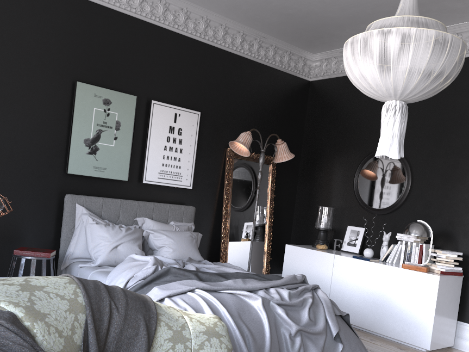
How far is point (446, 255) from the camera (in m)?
5.706
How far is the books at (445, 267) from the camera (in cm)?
570.6
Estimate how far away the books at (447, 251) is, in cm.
569.7
